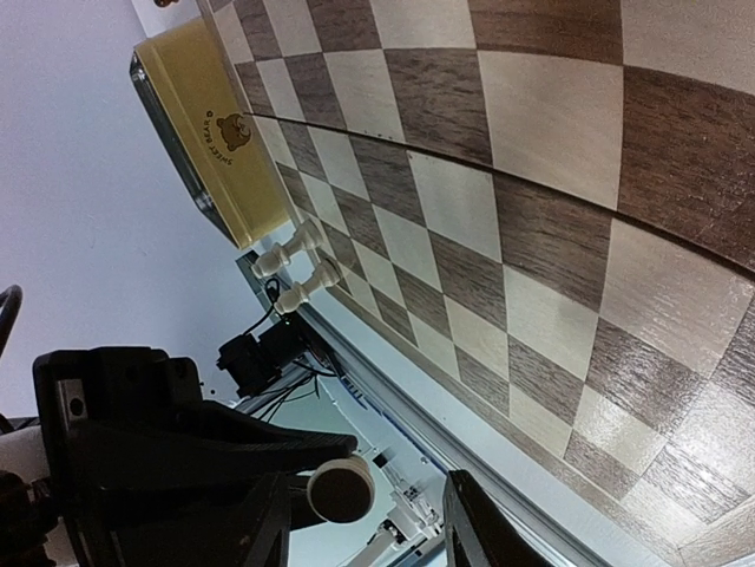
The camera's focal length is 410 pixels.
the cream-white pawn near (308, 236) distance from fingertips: 0.156 meters
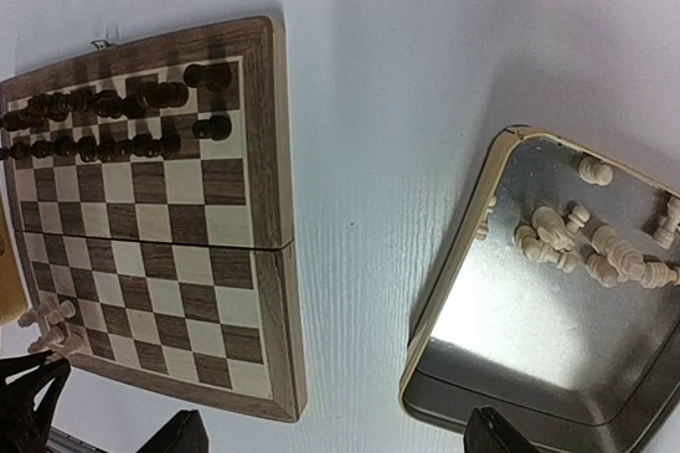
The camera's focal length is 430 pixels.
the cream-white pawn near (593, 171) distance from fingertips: 0.200 meters
